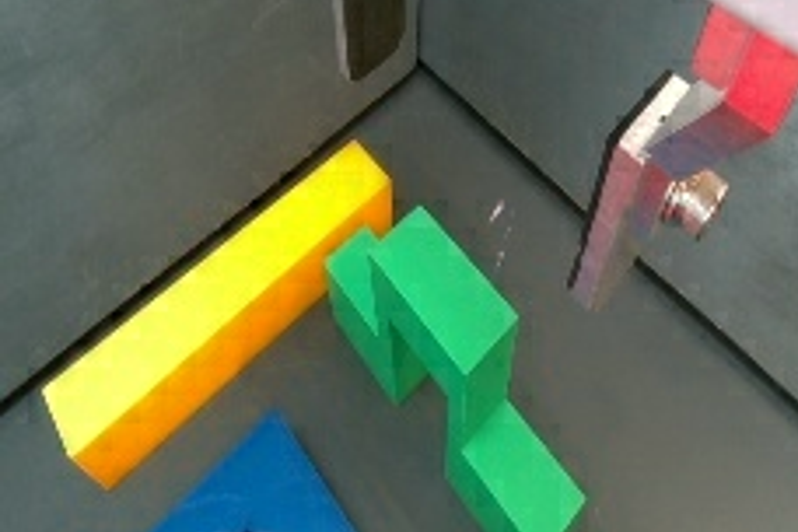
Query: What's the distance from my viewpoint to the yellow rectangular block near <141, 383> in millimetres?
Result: I'd estimate 276 mm.
